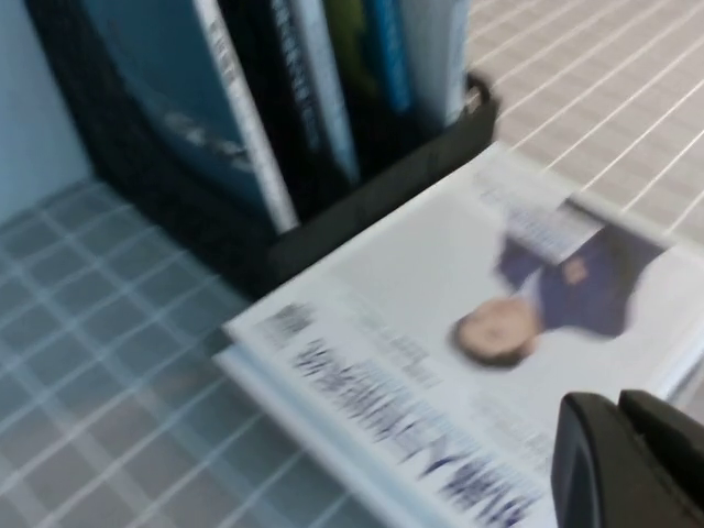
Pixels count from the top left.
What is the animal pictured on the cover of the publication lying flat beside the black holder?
The cover does not picture an animal; it shows a person in dark clothing.
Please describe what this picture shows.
The picture shows a blurry view of several upright books or magazines in a holder, with a pale-covered publication lying beside it on a surface with a grid pattern and part of a gripper in the lower right corner.
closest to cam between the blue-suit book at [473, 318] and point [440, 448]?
point [440, 448]
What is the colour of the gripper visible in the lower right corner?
The gripper is black.
